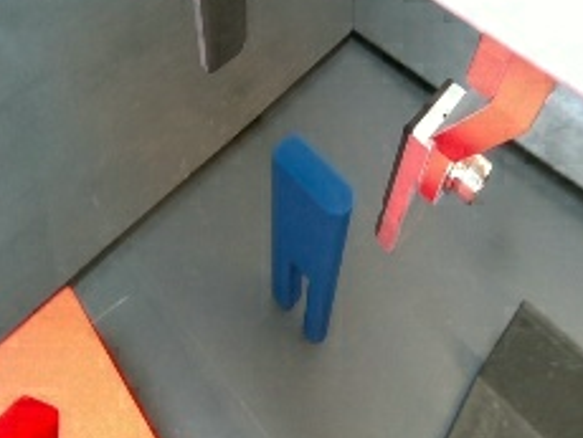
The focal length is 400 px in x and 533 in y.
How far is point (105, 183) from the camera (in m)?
0.259
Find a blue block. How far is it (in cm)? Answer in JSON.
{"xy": [313, 201], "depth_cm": 16.7}
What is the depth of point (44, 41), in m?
0.237
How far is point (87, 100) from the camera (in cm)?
25.1
